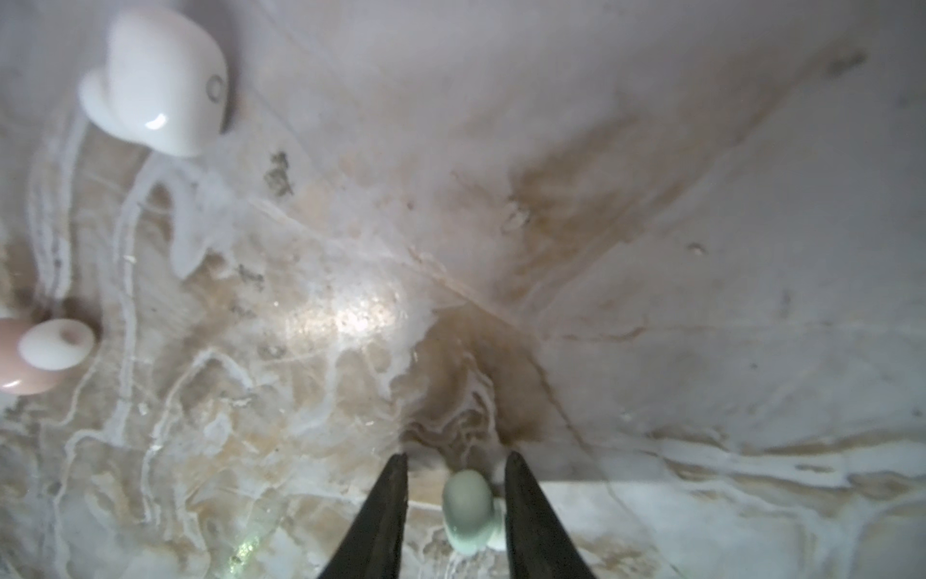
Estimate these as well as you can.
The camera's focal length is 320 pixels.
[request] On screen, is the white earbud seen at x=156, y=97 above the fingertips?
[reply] Yes.
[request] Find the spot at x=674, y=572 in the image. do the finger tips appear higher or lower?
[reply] Higher.
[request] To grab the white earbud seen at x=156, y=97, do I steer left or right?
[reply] Left.
